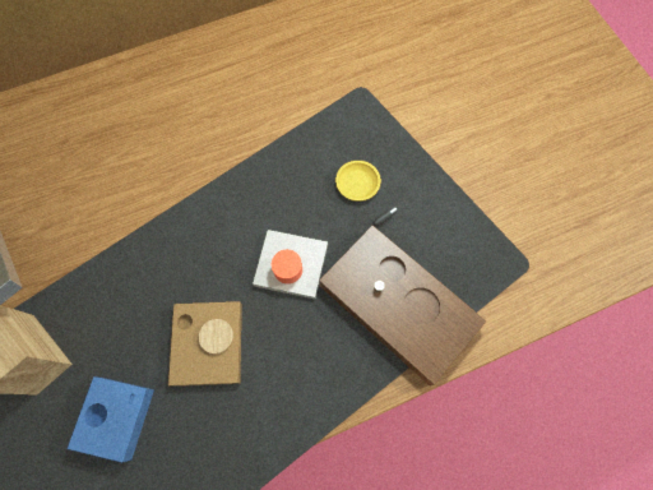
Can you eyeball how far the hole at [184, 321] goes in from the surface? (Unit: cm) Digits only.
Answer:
1.1
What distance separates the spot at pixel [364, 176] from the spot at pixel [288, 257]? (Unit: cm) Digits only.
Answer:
16.9
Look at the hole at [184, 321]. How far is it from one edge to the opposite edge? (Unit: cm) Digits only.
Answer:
1.9
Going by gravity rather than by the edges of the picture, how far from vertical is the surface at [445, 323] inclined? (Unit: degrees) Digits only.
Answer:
90
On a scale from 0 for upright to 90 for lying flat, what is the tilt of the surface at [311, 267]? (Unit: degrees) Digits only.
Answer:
90
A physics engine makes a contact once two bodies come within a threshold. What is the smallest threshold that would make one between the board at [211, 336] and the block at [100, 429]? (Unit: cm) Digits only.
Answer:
2.2
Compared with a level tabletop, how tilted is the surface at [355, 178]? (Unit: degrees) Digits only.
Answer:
1
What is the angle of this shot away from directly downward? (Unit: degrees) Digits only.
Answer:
19
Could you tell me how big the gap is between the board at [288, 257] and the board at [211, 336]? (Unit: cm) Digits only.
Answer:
2.8
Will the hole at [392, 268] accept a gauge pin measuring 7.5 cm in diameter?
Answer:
No.
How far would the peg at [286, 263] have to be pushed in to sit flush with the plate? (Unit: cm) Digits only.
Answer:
2.8
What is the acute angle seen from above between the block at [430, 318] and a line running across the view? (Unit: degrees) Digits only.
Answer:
43
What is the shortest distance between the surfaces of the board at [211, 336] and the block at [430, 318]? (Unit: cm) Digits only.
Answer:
10.3
